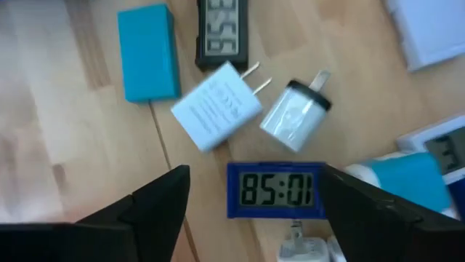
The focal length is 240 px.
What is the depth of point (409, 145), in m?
0.142
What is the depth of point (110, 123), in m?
0.169
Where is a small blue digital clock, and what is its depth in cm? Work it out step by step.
Position in the image: (275, 191)
Edge pixels: (276, 162), (276, 217)
Apparent span = 217 - 162 = 55 px
Real span ~ 3.3 cm
Distance from the camera = focal length * real span / apparent span = 240 * 3.3 / 55 = 14.4 cm
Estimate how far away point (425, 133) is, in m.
0.140
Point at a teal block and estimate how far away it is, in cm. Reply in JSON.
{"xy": [149, 52], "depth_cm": 15.3}
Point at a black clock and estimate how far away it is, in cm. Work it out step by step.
Position in the image: (221, 33)
Edge pixels: (198, 35), (248, 35)
Apparent span = 248 - 198 = 50 px
Real span ~ 3.2 cm
Distance from the camera = focal length * real span / apparent span = 240 * 3.2 / 50 = 15.4 cm
